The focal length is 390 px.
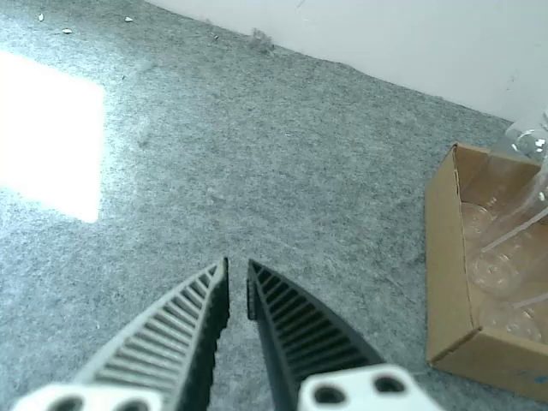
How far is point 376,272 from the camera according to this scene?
303 mm

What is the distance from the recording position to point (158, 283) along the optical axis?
0.276 metres

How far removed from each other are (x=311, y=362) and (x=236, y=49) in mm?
507

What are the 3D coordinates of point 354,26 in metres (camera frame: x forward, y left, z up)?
(0.481, -0.100, 0.224)

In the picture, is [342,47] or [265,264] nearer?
[265,264]

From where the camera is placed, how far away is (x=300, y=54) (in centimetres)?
53.1

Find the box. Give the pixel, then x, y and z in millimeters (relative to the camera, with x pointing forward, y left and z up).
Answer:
(445, 257), at (277, -123, -35)

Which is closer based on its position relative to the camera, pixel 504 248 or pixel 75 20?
pixel 504 248

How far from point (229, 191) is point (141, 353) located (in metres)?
0.263

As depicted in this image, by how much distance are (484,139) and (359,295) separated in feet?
0.910

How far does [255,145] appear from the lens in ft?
1.282

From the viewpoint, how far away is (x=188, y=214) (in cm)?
32.2

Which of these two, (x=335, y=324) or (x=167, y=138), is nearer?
(x=335, y=324)

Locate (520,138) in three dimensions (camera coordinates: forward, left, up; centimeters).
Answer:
(26.6, -17.0, 4.8)

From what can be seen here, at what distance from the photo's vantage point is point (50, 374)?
0.751 ft

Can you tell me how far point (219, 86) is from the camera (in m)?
0.459

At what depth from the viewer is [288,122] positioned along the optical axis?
0.424m

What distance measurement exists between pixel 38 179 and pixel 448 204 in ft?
1.113
